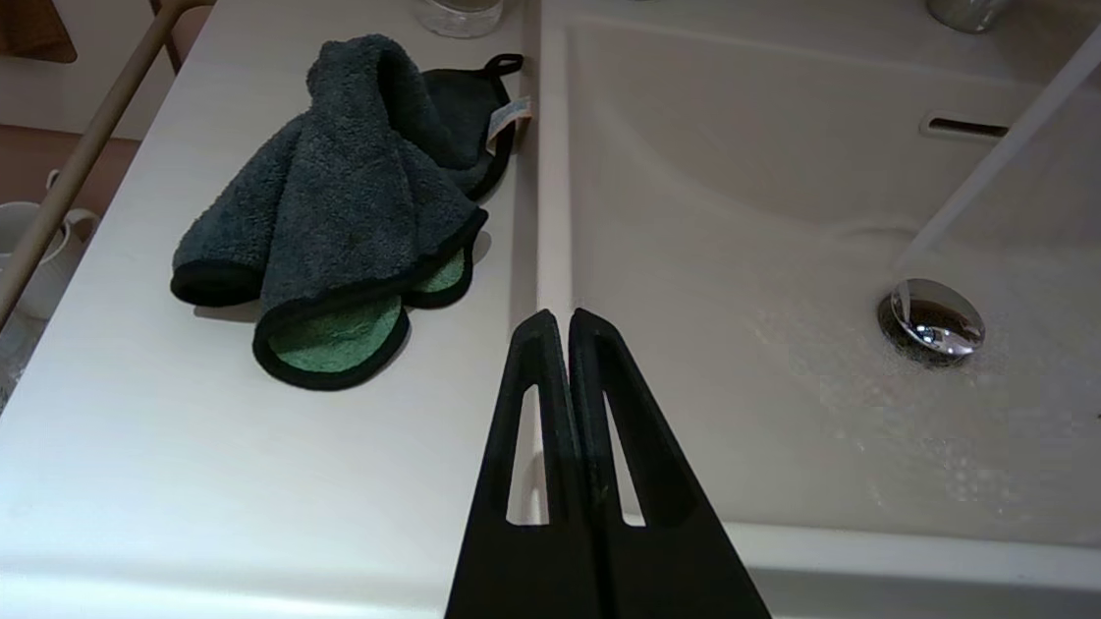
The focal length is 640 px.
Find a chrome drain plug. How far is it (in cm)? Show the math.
Position in the image: (931, 323)
Edges: (895, 288), (966, 359)
Apparent span = √((966 - 895)² + (359 - 288)²) = 100 px
Physical span ≈ 6.3 cm
Depth = focal length · physical span / apparent span = 640 · 6.3 / 100 = 40.3 cm
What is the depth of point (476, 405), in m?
0.32
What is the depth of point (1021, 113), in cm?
44.2
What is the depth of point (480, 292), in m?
0.36
